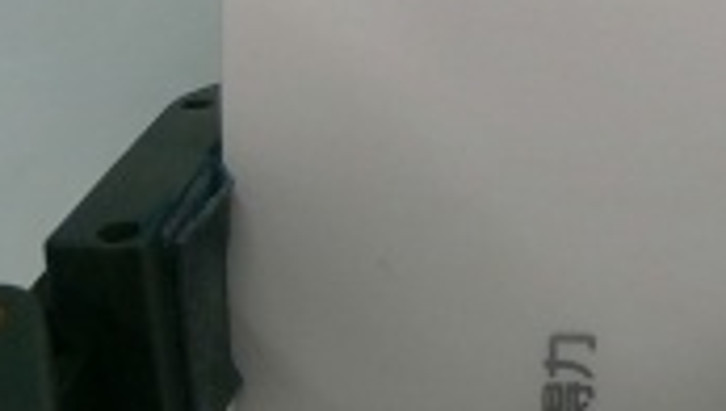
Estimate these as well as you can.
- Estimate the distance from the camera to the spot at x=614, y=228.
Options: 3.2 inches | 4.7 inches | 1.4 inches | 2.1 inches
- 3.2 inches
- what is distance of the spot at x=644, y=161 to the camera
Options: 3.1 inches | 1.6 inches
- 3.1 inches
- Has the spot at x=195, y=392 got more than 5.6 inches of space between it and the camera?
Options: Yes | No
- No
